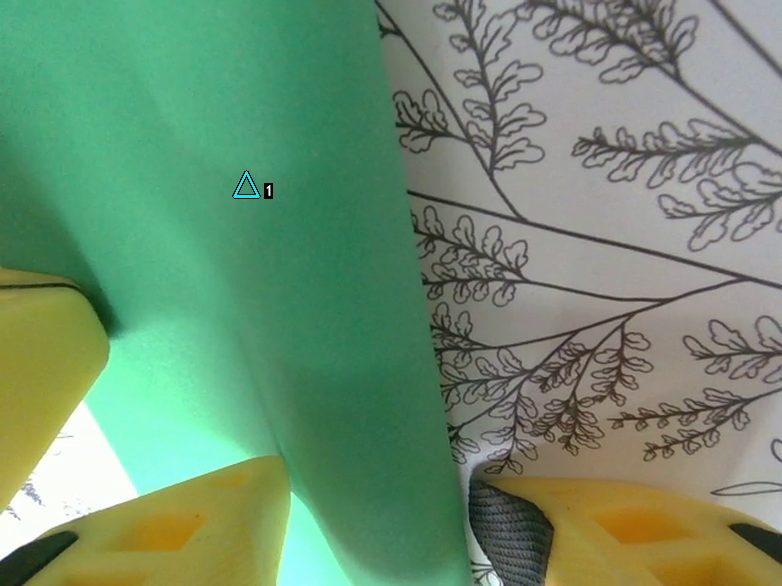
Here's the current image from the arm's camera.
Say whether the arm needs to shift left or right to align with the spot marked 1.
left
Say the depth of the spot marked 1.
62 mm
